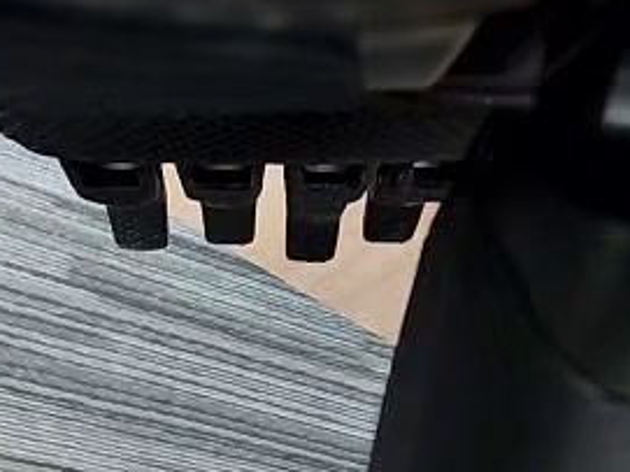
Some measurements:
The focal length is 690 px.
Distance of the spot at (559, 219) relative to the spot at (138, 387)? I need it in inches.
19.0
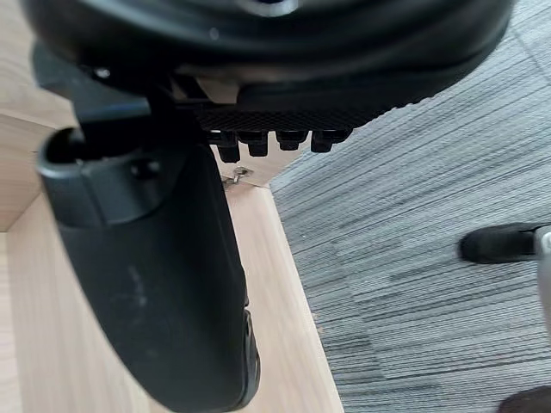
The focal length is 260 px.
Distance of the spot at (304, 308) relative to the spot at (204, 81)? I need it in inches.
24.8
